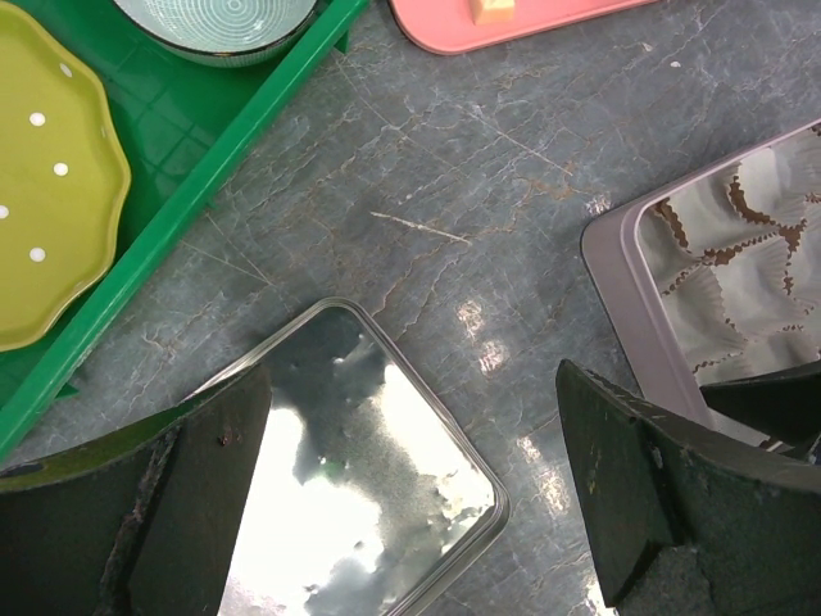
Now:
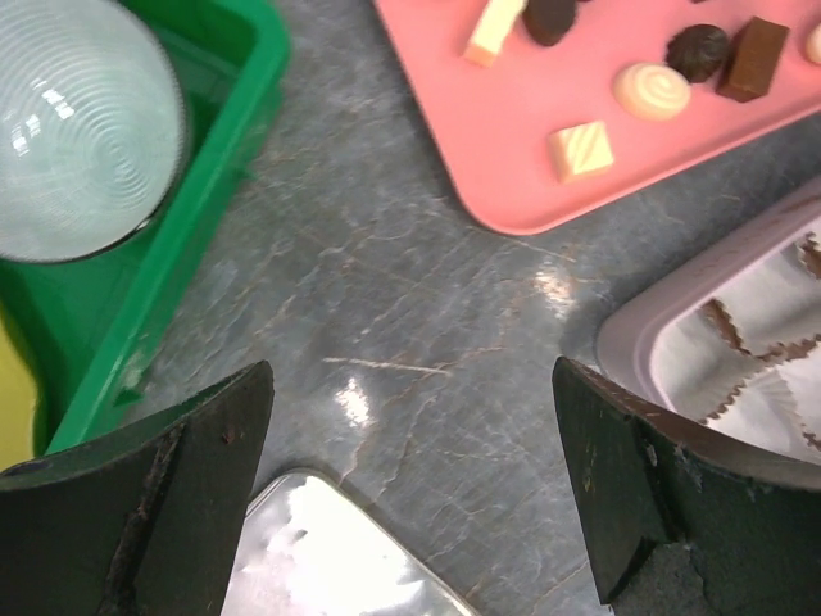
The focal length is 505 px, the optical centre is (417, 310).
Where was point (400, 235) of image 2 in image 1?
[446, 127]
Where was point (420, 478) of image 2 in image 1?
[435, 325]
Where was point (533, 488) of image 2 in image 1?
[523, 348]
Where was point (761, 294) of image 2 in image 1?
[698, 224]
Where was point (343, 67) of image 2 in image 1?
out of view
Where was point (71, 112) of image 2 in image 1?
out of view
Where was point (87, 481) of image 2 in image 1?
on the gripper
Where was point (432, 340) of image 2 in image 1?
[460, 214]
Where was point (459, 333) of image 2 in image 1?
[482, 212]
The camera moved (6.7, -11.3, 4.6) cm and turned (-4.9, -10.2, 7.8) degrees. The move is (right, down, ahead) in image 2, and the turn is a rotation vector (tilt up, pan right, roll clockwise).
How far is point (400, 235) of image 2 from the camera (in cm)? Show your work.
Match in image 1: (446, 127)
Lens distortion: small
With the camera's turn undone = (446, 127) rotated by (4.9, 10.2, -7.8) degrees = (511, 63)
Shift in y = 63 - 235 = -172 px
Pixels from centre = 63 - 310 = -247 px
Depth = (focal length × move down - pixels from centre × move ahead) / shift = (505 × (-11.3) - (-247) × 4.6) / (-172) = (-5706.5 - (-1136.2)) / (-172) = -4570.3 / (-172) = 26.6 cm
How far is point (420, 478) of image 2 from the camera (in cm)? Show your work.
Match in image 1: (435, 325)
Lens distortion: small
With the camera's turn undone = (435, 325) rotated by (4.9, 10.2, -7.8) degrees = (525, 273)
Shift in y = 273 - 478 = -205 px
Pixels from centre = 273 - 310 = -37 px
Depth = (focal length × move down - pixels from centre × move ahead) / shift = (505 × (-11.3) - (-37) × 4.6) / (-205) = (-5706.5 - (-170.2)) / (-205) = -5536.3 / (-205) = 27.0 cm
